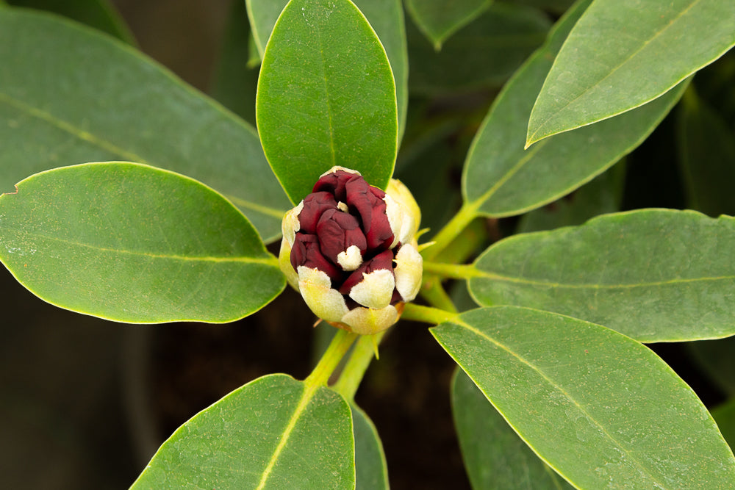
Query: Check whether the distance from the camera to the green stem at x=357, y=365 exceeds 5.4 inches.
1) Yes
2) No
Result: 1
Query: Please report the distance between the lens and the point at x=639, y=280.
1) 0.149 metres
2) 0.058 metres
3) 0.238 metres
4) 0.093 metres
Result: 3
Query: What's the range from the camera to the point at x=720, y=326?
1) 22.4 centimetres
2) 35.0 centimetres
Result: 1
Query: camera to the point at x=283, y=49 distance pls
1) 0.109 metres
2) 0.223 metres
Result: 2
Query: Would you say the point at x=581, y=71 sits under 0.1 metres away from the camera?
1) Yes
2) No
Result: 2
